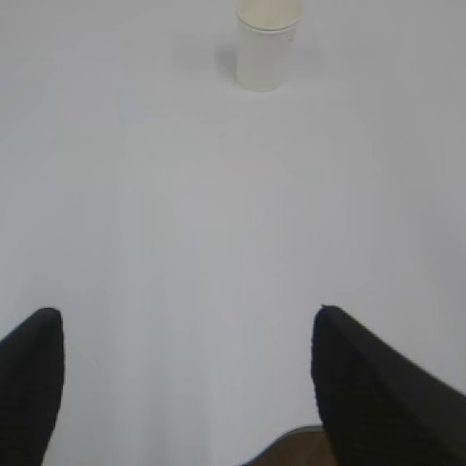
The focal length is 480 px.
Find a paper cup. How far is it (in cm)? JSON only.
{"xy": [267, 44], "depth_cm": 49.2}
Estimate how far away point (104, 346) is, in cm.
36.0
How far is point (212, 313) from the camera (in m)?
0.38
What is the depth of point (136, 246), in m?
0.41
